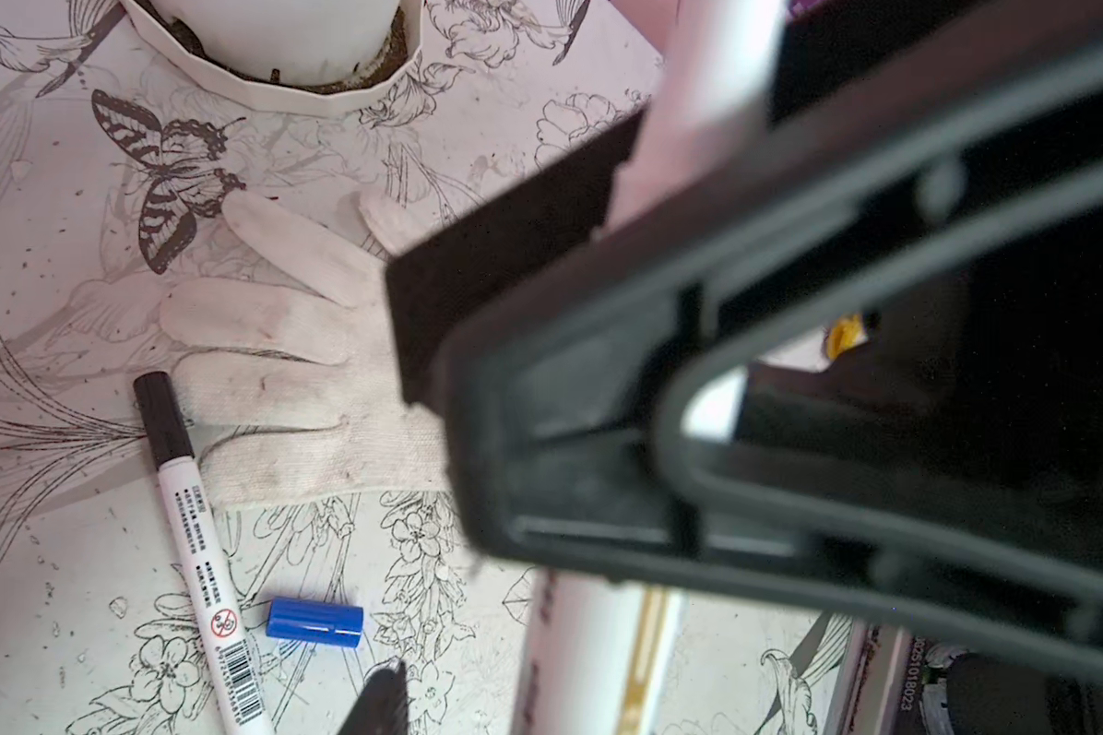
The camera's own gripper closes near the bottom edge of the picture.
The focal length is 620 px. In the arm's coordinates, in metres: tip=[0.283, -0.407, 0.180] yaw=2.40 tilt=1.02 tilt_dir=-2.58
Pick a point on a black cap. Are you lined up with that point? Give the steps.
Black cap: pixel (155, 400)
Where the gripper would land, going straight down: (318, 709)
Offset right in the picture ≈ -0.076 m
Offset up in the picture ≈ 0.097 m
Picture right, in the arm's axes = (cos(yaw), sin(yaw)) = (cos(2.40), sin(2.40)) = (-0.737, 0.675)
Picture up, in the arm's axes = (-sin(yaw), cos(yaw)) = (-0.675, -0.737)
Move = offset right × picture right + offset up × picture up = -0.076 × (-0.737, 0.675) + 0.097 × (-0.675, -0.737) = (-0.009, -0.123) m
New position = tip + move = (0.283, -0.407) + (-0.009, -0.123) = (0.274, -0.530) m
Distance to move = √((-0.009)² + (-0.123)²) = 0.123 m
Lined up (within 0.02 m)? 0.123 ≥ 0.02, so no
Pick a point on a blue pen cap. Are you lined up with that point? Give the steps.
Blue pen cap: pixel (321, 623)
Where the gripper would land, going straight down: (318, 709)
Offset right in the picture ≈ -0.004 m
Offset up in the picture ≈ 0.027 m
Picture right, in the arm's axes = (cos(yaw), sin(yaw)) = (cos(2.40), sin(2.40)) = (-0.737, 0.675)
Picture up, in the arm's axes = (-sin(yaw), cos(yaw)) = (-0.675, -0.737)
Move = offset right × picture right + offset up × picture up = -0.004 × (-0.737, 0.675) + 0.027 × (-0.675, -0.737) = (-0.015, -0.023) m
New position = tip + move = (0.283, -0.407) + (-0.015, -0.023) = (0.268, -0.430) m
Distance to move = √((-0.015)² + (-0.023)²) = 0.027 m
Lined up (within 0.02 m)? 0.027 ≥ 0.02, so no
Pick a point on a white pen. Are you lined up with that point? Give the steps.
White pen: pixel (180, 477)
Where the gripper would land, going straight down: (318, 709)
Offset right in the picture ≈ -0.062 m
Offset up in the picture ≈ 0.071 m
Picture right, in the arm's axes = (cos(yaw), sin(yaw)) = (cos(2.40), sin(2.40)) = (-0.737, 0.675)
Picture up, in the arm's axes = (-sin(yaw), cos(yaw)) = (-0.675, -0.737)
Move = offset right × picture right + offset up × picture up = -0.062 × (-0.737, 0.675) + 0.071 × (-0.675, -0.737) = (-0.002, -0.094) m
New position = tip + move = (0.283, -0.407) + (-0.002, -0.094) = (0.281, -0.501) m
Distance to move = √((-0.002)² + (-0.094)²) = 0.094 m
Lined up (within 0.02 m)? 0.094 ≥ 0.02, so no
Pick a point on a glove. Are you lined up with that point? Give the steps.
Glove: pixel (358, 443)
Where the gripper would land, going straight down: (318, 709)
Offset right in the picture ≈ 0.002 m
Offset up in the picture ≈ 0.095 m
Picture right, in the arm's axes = (cos(yaw), sin(yaw)) = (cos(2.40), sin(2.40)) = (-0.737, 0.675)
Picture up, in the arm's axes = (-sin(yaw), cos(yaw)) = (-0.675, -0.737)
Move = offset right × picture right + offset up × picture up = 0.002 × (-0.737, 0.675) + 0.095 × (-0.675, -0.737) = (-0.066, -0.069) m
New position = tip + move = (0.283, -0.407) + (-0.066, -0.069) = (0.217, -0.476) m
Distance to move = √((-0.066)² + (-0.069)²) = 0.095 m
Lined up (within 0.02 m)? 0.095 ≥ 0.02, so no
